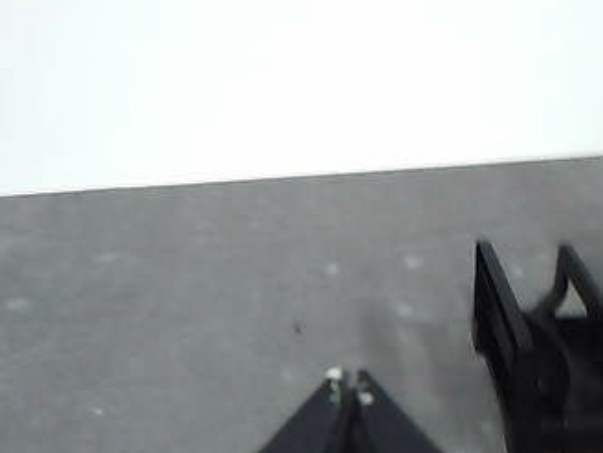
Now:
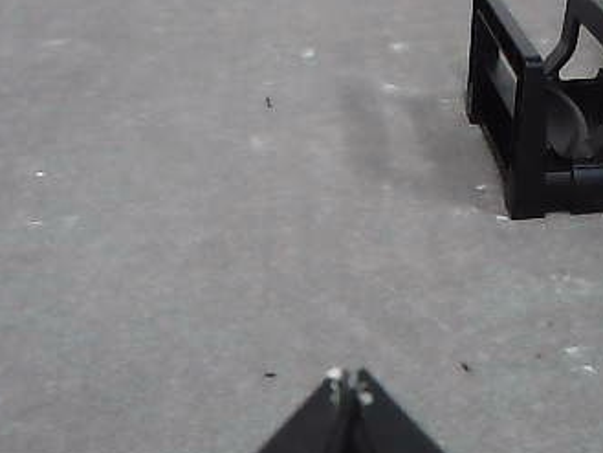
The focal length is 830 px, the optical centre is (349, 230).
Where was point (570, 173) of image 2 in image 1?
[562, 425]
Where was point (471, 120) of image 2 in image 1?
[477, 350]
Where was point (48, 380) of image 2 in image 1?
out of view
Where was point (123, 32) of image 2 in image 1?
[168, 245]
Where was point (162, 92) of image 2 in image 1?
[203, 316]
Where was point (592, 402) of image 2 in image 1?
out of view
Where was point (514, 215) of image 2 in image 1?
out of view
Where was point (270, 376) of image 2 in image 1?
out of view
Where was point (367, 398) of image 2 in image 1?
on the gripper
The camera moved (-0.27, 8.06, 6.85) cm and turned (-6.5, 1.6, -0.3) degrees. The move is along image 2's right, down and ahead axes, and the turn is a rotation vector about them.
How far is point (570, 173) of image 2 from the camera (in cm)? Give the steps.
Match in image 1: (562, 425)
Lens distortion: small
Without the rotation = (562, 425) rotated by (6.5, -1.6, 0.3) degrees = (533, 328)
Parallax in y = 328 - 173 = 155 px
Pixels from centre = 328 - 230 = 98 px
Depth = (focal length * move down - pixels from centre * move ahead) / parallax = (830 * 8.06 - 98 * 6.85) / 155 = (6689.8 - 671.3) / 155 = 6018.5 / 155 = 38.8 cm
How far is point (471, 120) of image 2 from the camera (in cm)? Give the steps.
Match in image 1: (477, 350)
Lens distortion: small
Without the rotation = (477, 350) rotated by (6.5, -1.6, 0.3) degrees = (452, 255)
Parallax in y = 255 - 120 = 135 px
Pixels from centre = 255 - 230 = 25 px
Depth = (focal length * move down - pixels from centre * move ahead) / parallax = (830 * 8.06 - 25 * 6.85) / 135 = (6689.8 - 171.25) / 135 = 6518.55 / 135 = 48.3 cm
